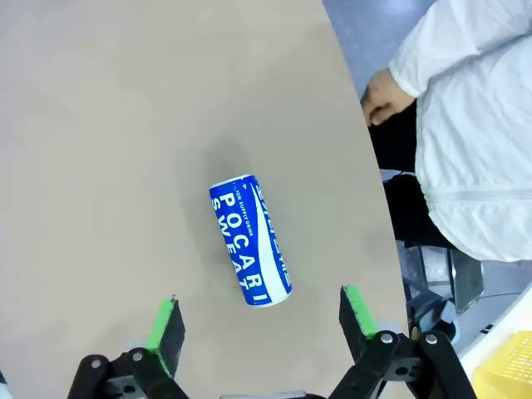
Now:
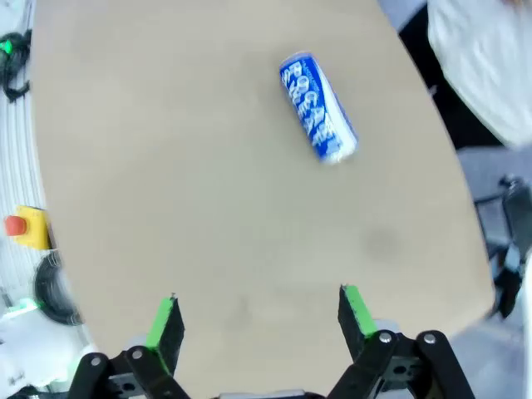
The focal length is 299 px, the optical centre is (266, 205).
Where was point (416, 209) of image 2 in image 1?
hidden
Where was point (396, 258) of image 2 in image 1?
[319, 377]
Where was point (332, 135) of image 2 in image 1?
[261, 286]
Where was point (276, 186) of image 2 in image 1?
[198, 317]
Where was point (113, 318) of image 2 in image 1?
out of view
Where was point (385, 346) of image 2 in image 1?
on the gripper
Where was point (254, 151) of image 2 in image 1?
[176, 279]
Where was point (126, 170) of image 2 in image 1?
[44, 283]
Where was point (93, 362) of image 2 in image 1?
on the gripper
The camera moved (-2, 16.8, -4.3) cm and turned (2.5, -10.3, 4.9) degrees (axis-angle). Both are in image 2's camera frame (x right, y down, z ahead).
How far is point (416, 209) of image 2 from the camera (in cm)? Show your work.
In image 1: hidden, so can't triangulate
Estimated depth ≈ 37.3 cm
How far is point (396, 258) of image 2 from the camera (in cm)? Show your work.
In image 1: (319, 377)
Lens distortion: too large to triangulate
Estimated depth ≈ 36.7 cm
